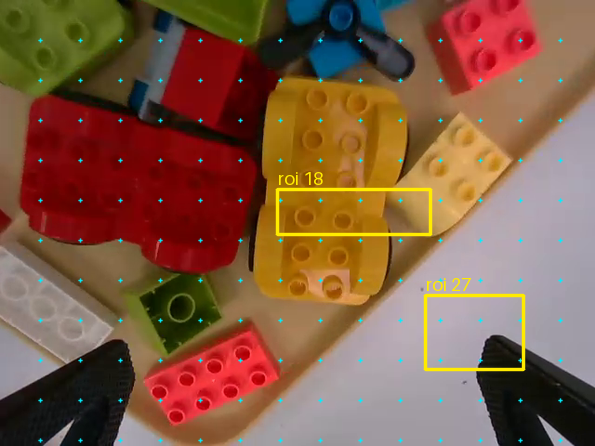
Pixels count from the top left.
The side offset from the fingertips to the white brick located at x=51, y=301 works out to 12 cm to the left.
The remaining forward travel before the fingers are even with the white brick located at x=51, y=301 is 7 cm.
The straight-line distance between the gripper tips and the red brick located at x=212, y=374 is 11 cm.
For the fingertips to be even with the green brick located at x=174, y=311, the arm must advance 7 cm.
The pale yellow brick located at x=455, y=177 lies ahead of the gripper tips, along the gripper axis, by 8 cm.
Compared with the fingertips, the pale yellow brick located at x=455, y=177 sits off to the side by 6 cm to the right.
